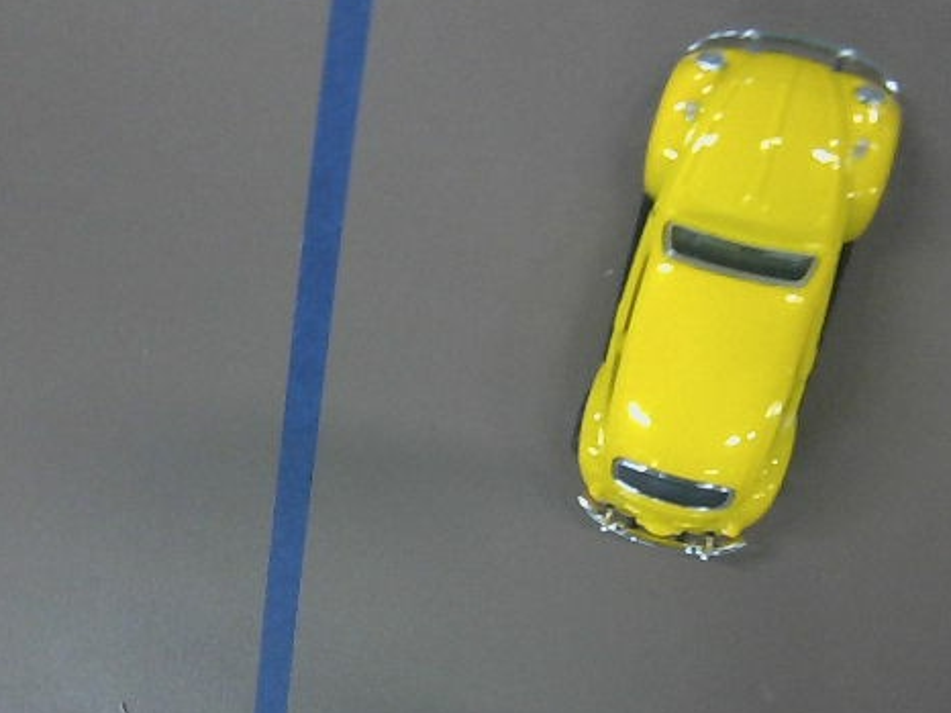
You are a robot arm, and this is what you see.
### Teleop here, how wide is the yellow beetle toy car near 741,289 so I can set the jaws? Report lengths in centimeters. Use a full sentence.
The width across the yellow beetle toy car near 741,289 works out to 4.2 cm.

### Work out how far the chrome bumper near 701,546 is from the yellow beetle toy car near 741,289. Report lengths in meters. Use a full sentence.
Going straight from the chrome bumper near 701,546 to the yellow beetle toy car near 741,289 covers 0.062 m.

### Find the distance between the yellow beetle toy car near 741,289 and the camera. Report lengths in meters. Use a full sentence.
The estimated depth of the yellow beetle toy car near 741,289 from the camera is 0.192 m.

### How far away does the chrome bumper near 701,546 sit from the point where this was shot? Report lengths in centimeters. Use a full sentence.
The range from the camera to the chrome bumper near 701,546 is 22.0 cm.

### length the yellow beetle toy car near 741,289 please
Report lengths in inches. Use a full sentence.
Lengthwise, the yellow beetle toy car near 741,289 comes in at around 4.5 in.

